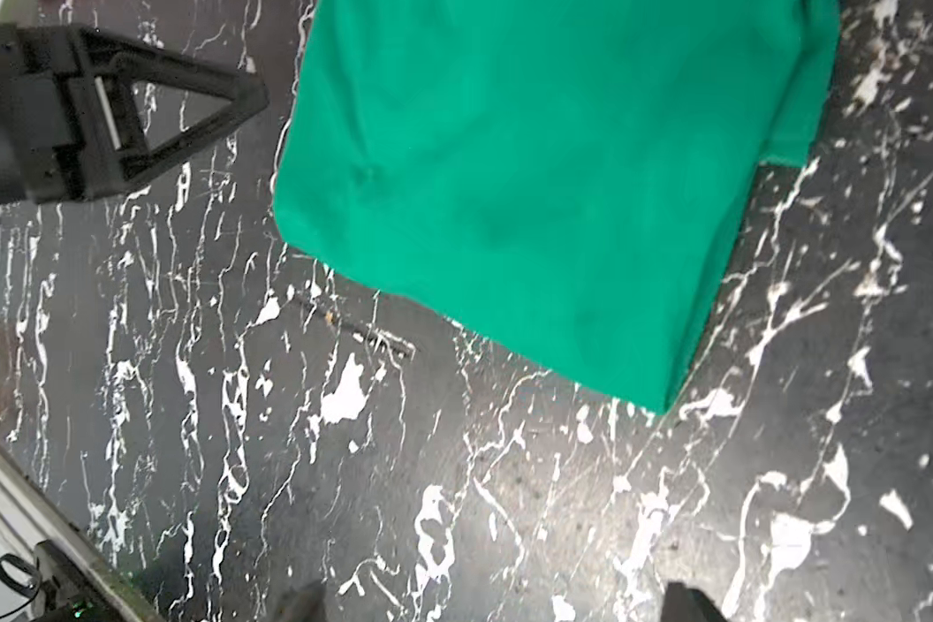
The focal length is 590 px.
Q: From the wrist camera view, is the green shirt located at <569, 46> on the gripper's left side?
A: Nope.
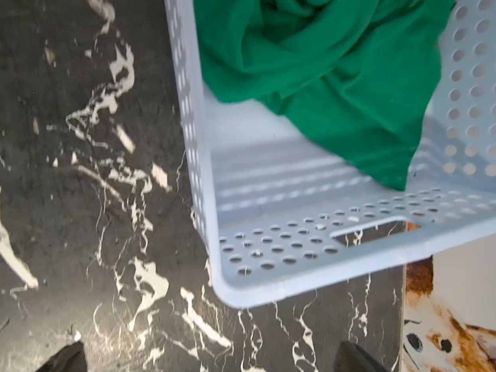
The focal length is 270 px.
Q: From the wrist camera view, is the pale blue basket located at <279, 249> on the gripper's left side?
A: Nope.
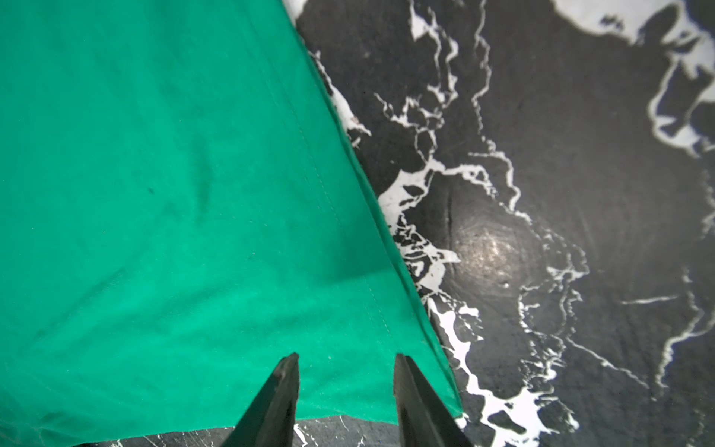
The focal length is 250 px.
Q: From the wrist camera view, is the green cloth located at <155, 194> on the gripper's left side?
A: Yep.
